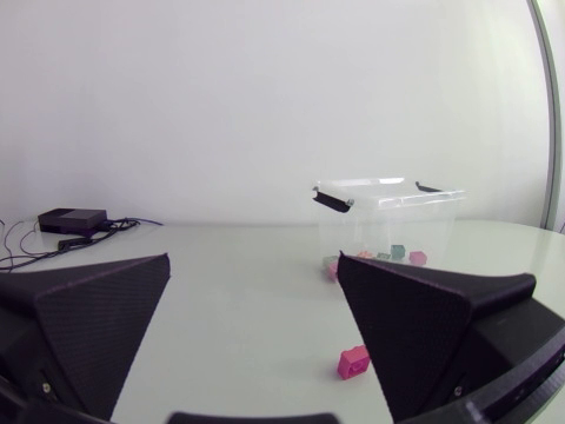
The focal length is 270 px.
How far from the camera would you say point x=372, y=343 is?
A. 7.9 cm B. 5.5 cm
A
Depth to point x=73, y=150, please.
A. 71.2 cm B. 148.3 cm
A
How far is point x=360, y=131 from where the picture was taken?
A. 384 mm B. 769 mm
B
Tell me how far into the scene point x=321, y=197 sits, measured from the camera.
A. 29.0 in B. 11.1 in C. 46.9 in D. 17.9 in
D
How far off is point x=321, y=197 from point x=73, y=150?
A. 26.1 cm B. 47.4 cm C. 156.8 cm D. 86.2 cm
D
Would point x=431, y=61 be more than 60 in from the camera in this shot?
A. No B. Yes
A
